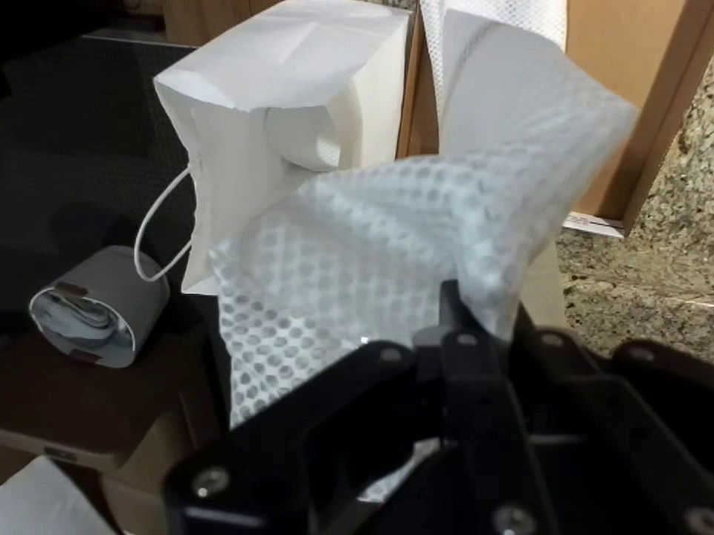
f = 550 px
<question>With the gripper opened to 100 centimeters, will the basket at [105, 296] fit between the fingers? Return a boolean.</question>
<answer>true</answer>
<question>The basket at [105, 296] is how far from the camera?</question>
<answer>189.5 centimeters</answer>
